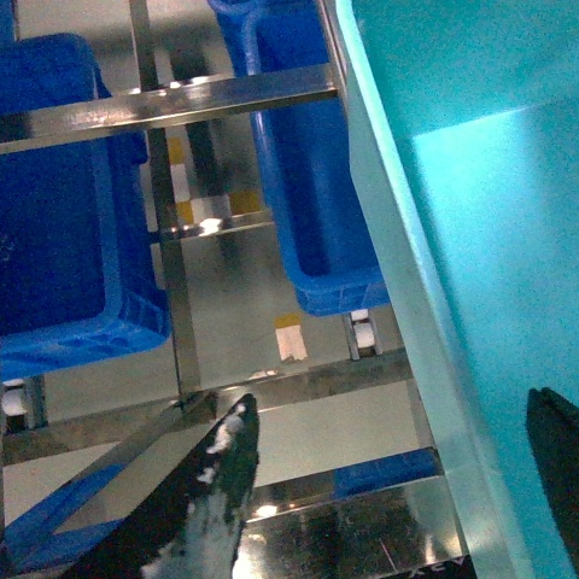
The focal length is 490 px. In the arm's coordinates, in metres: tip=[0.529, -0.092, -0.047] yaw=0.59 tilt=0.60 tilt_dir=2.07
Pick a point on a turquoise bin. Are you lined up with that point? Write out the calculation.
Turquoise bin: at (541, 141)
Where the gripper would land, going straight down: (359, 368)
Offset right in the image ≈ 0.086 m
Offset up in the image ≈ 0.099 m
Image right, in the arm's axes = (cos(yaw), sin(yaw)) = (cos(0.59), sin(0.59)) = (0.831, 0.556)
Image up, in the arm's axes = (-sin(yaw), cos(yaw)) = (-0.556, 0.831)
Move = offset right × image right + offset up × image up = 0.086 × (0.831, 0.556) + 0.099 × (-0.556, 0.831) = (0.016, 0.130) m
New position = tip + move = (0.529, -0.092) + (0.016, 0.130) = (0.545, 0.038) m
Distance to move = √(0.016² + 0.130²) = 0.131 m
Lined up (within 0.02 m)? 0.131 ≥ 0.02, so no
